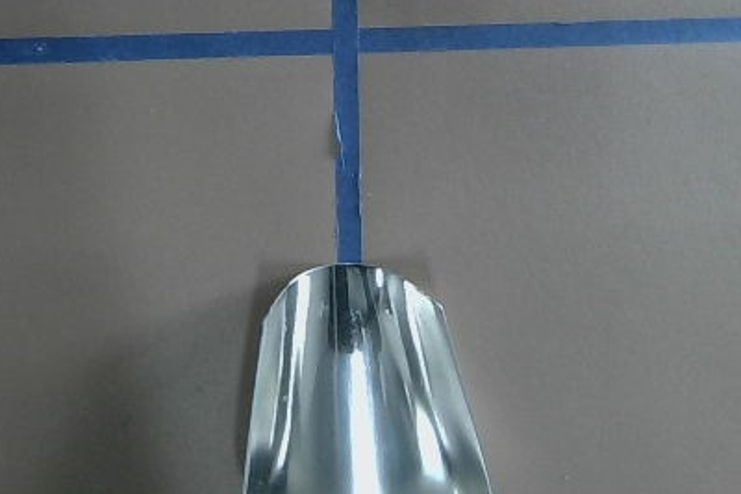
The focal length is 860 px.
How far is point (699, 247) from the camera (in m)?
0.36
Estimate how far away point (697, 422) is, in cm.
36.3
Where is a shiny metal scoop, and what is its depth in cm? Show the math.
Position in the image: (365, 476)
Edge pixels: (251, 426), (473, 426)
Span in pixels = 473 − 251 = 222 px
Actual span ≈ 8.7 cm
Distance from the camera = focal length × actual span / span in pixels = 860 × 8.7 / 222 = 33.7 cm
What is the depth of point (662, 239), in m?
0.36
